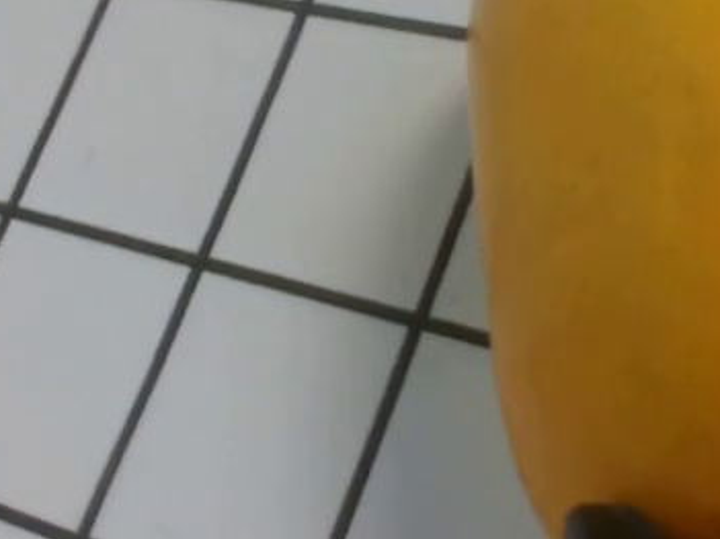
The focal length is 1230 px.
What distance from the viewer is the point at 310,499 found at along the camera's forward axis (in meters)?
0.198

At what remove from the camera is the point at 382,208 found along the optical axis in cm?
21.5

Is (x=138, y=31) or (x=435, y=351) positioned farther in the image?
(x=138, y=31)

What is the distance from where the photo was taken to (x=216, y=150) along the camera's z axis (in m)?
0.233

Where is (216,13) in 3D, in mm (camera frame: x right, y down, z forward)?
(-28, -49, 246)

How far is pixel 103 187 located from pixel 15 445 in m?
0.051

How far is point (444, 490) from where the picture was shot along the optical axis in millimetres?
189

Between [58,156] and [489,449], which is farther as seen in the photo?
[58,156]

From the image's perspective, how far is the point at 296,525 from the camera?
19.7 cm

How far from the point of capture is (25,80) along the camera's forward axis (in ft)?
0.848

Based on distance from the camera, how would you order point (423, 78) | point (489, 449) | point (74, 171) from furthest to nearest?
1. point (74, 171)
2. point (423, 78)
3. point (489, 449)

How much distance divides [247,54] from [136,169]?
3.0 centimetres

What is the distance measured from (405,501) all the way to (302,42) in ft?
0.301

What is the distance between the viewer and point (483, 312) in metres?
0.199

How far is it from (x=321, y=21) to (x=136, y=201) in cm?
4.8

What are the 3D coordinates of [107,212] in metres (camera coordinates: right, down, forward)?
(-0.047, -0.011, 0.238)

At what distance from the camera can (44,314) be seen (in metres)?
0.234

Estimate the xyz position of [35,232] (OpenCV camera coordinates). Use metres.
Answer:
(-0.062, -0.007, 0.243)

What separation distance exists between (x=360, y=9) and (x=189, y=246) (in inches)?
2.13

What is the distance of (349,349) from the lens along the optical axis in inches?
8.11

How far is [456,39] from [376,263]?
0.043 m

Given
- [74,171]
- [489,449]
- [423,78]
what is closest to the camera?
[489,449]

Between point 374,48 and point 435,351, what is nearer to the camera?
point 435,351
